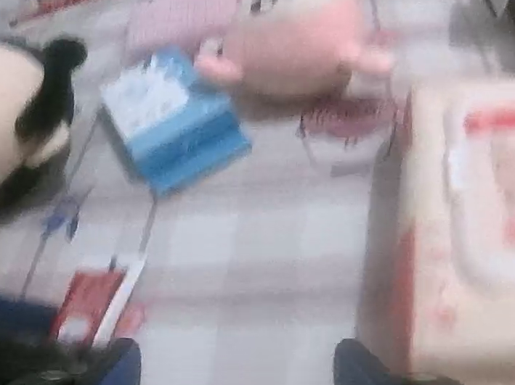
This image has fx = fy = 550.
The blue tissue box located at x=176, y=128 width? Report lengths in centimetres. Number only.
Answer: 7
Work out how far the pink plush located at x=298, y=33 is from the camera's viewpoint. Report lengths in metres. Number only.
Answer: 0.32
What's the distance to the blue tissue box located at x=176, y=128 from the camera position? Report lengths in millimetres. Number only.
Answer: 340
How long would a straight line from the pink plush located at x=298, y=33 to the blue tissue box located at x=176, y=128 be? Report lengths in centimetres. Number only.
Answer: 10
